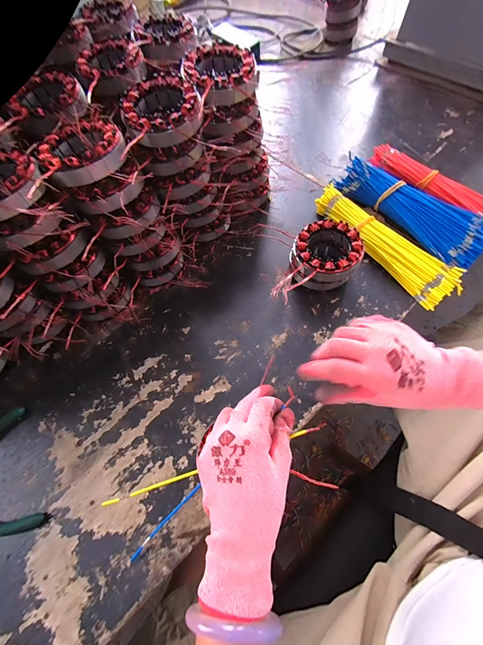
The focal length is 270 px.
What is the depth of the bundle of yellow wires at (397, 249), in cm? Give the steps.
Edge pixels: (315, 200), (460, 294)
Physical size ≈ 26.5 cm
Size in the image = √((460 − 315)² + (294 − 200)²) = 173 px
Depth = focal length × physical size / size in the image = 270 × 26.5 / 173 = 41.4 cm
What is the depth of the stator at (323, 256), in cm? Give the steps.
Edge pixels: (322, 219), (285, 302)
Physical size ≈ 12.7 cm
Size in the image = √((322 − 285)² + (302 − 219)²) = 91 px
Depth = focal length × physical size / size in the image = 270 × 12.7 / 91 = 37.7 cm
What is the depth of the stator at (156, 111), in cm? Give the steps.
Edge pixels: (120, 110), (202, 110)
Physical size ≈ 9.2 cm
Size in the image = 202 − 120 = 82 px
Depth = focal length × physical size / size in the image = 270 × 9.2 / 82 = 30.3 cm
